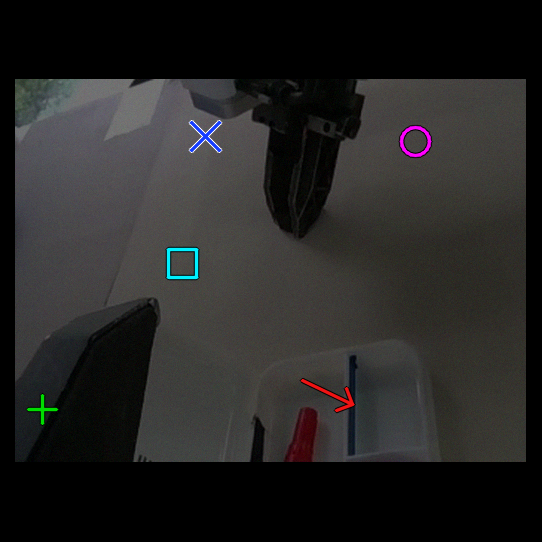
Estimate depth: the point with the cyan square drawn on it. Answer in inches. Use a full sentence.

The estimated depth of the point with the cyan square drawn on it from the camera is 17.0 inches.

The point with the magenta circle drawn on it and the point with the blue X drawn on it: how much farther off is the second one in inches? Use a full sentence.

Depth-wise, the point with the blue X drawn on it exceeds the point with the magenta circle drawn on it by 5.8 inches.

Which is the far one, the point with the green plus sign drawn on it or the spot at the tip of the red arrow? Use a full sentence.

Between the point with the green plus sign drawn on it and the spot at the tip of the red arrow, the more distant from the lens is the spot at the tip of the red arrow.

